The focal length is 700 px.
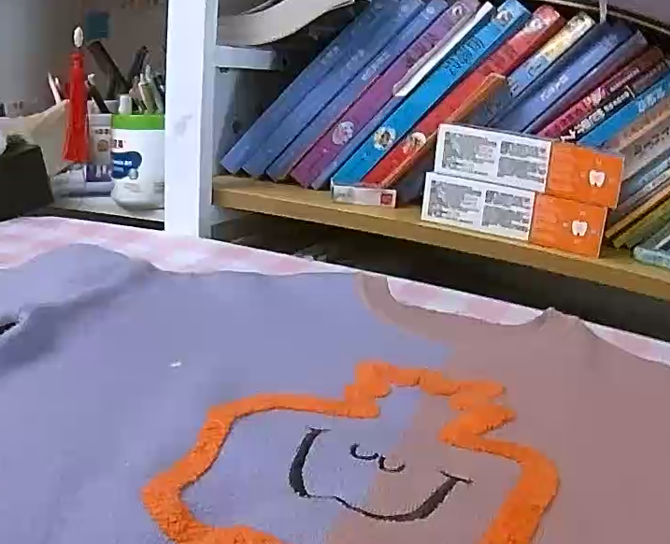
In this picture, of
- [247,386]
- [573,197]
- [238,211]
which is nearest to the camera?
[247,386]

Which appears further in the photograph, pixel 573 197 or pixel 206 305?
pixel 573 197

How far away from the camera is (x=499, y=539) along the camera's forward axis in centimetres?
21.8

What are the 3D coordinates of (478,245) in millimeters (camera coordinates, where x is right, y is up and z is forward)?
(110, 22, 528)

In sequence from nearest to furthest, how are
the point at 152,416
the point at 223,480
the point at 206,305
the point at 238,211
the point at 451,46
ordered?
the point at 223,480 < the point at 152,416 < the point at 206,305 < the point at 451,46 < the point at 238,211

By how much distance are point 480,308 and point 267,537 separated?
30.7 cm

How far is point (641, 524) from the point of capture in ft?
0.766

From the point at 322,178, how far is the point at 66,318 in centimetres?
33.5

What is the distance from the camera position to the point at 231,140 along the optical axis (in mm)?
665

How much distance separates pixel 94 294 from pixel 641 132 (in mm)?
424

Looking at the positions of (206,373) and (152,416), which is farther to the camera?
(206,373)

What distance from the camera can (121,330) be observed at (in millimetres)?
352

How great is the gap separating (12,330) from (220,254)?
24.7 centimetres

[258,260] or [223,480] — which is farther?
[258,260]

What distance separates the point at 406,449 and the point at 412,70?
0.397 m

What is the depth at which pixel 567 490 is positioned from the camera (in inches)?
9.91

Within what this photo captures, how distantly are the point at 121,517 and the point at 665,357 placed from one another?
1.203 ft

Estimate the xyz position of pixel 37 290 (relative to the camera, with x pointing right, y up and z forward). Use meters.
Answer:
(-0.179, -0.007, 0.398)

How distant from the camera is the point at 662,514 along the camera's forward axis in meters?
0.241

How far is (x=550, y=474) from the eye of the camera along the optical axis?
262 millimetres

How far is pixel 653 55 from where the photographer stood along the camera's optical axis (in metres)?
0.498

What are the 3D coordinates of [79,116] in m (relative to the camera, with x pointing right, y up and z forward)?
(-0.255, 0.165, 0.669)

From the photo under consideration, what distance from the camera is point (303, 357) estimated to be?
0.350 meters
